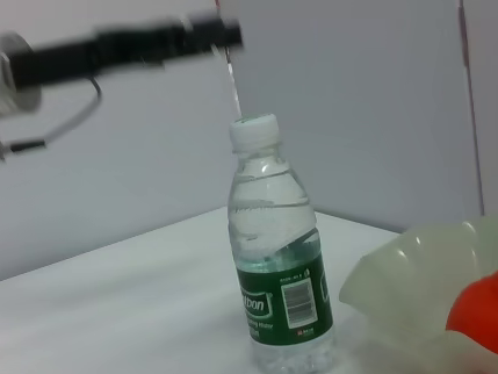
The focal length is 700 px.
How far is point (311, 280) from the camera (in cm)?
46.0
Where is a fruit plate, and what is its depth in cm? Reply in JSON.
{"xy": [404, 286], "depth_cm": 51.2}
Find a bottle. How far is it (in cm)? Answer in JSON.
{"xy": [275, 245], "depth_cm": 45.0}
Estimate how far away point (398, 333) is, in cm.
46.8
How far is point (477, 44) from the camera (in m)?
0.57
